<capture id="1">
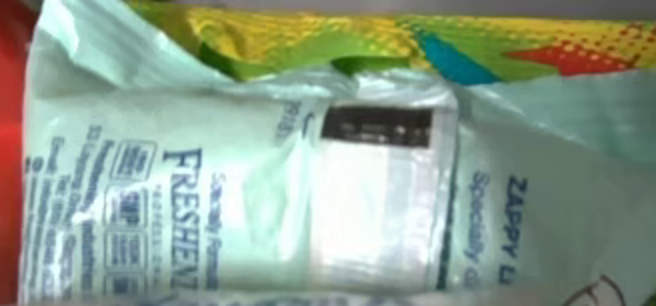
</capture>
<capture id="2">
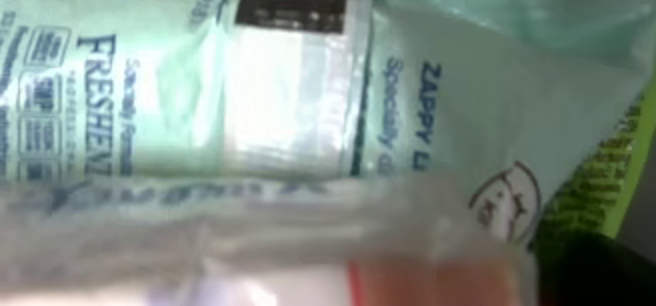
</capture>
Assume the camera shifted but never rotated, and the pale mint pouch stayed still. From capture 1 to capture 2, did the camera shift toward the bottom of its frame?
yes
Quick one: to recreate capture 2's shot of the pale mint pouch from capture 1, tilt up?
no
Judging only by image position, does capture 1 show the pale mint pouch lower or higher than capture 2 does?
lower
